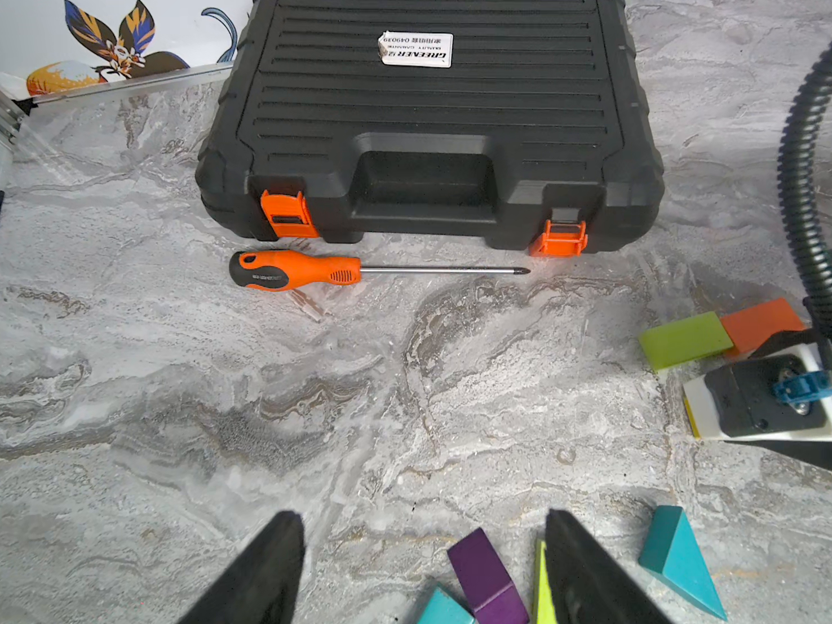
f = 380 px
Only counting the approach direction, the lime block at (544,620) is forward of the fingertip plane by 71mm.
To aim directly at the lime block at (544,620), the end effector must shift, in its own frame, down.
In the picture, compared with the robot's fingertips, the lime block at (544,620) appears lower.
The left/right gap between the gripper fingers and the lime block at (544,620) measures 76mm to the right.
